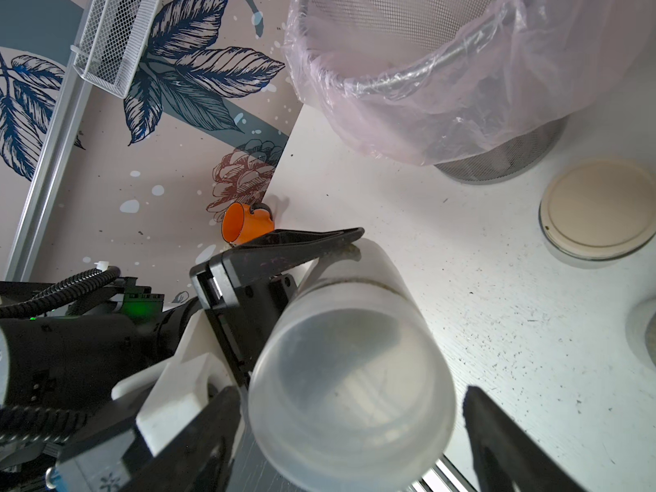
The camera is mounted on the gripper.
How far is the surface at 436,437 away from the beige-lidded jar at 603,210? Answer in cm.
Just about 24.6 cm.

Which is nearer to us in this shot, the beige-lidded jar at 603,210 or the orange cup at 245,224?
The beige-lidded jar.

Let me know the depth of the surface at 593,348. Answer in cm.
Approximately 28.2 cm.

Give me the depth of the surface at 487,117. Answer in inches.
Maybe 7.8 in.

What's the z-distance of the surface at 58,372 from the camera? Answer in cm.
Its depth is about 15.2 cm.

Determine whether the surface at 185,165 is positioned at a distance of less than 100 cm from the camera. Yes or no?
yes

